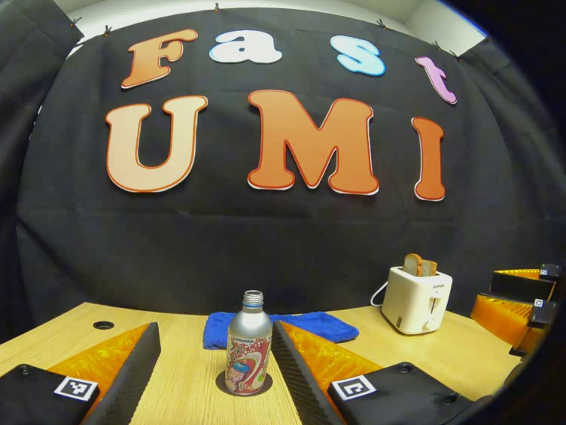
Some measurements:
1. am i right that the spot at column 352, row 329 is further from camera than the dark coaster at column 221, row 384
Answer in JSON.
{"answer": true}
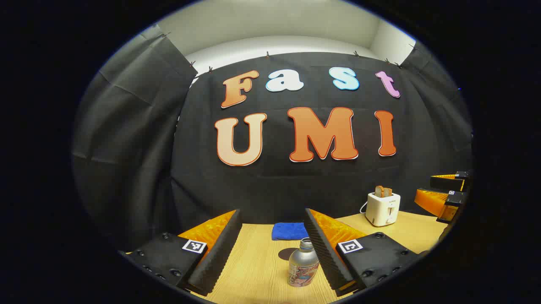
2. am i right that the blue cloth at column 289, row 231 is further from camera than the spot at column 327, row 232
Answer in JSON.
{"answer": true}
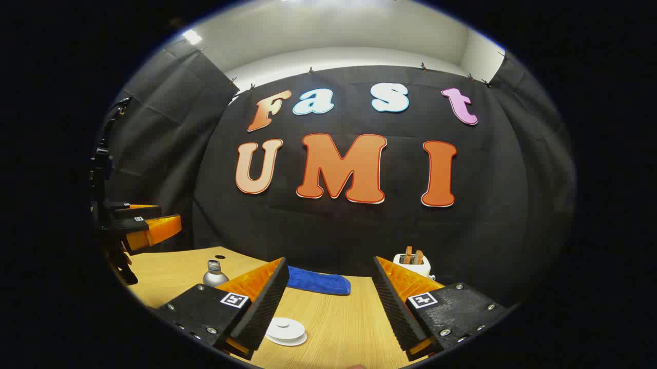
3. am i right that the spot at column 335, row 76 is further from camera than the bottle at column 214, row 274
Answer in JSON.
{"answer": true}
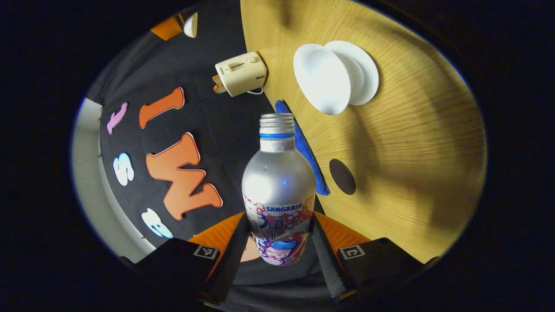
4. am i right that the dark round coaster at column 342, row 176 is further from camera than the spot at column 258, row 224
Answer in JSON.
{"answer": true}
